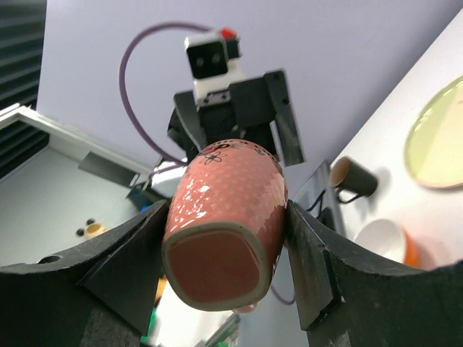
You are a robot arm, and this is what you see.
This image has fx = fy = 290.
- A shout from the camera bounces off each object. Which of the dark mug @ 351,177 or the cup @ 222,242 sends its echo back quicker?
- The cup.
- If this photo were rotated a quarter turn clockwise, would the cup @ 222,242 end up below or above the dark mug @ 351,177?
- Above.
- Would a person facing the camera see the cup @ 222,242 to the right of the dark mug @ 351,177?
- Yes.
